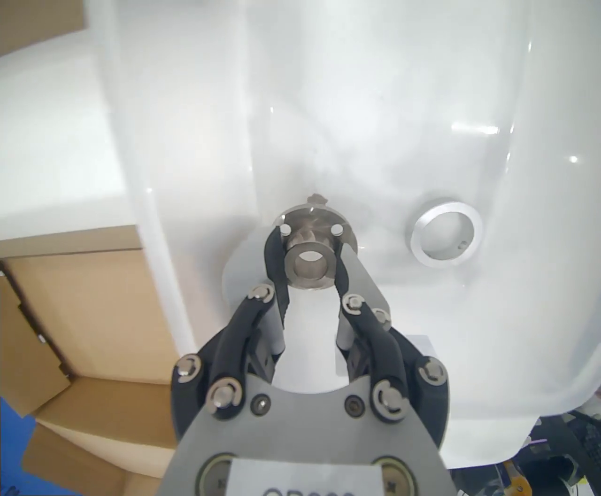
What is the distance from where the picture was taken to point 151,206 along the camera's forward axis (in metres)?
0.169

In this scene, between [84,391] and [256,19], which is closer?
[256,19]

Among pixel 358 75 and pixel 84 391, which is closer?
pixel 358 75

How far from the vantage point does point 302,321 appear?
0.197m

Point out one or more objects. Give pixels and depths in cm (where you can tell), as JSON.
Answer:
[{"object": "flanged hub", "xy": [307, 270], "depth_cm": 12.8}, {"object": "aluminium ring", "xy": [416, 235]}]

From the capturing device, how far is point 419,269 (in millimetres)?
175

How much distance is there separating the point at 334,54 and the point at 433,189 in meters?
0.106

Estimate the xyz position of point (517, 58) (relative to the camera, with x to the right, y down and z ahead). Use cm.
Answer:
(13.4, -11.5, 11.7)

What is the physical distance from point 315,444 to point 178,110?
184 mm

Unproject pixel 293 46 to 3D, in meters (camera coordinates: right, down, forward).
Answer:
(-0.001, -0.121, 0.127)

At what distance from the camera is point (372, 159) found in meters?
0.148

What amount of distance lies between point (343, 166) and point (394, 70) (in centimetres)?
6.1

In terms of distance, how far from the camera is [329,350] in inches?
8.28

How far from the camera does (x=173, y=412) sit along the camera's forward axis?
0.207 ft

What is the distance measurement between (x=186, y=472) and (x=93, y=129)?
208 mm

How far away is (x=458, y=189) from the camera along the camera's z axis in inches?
5.92

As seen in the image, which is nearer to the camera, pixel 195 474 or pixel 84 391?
pixel 195 474

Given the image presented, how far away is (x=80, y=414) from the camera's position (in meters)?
0.224
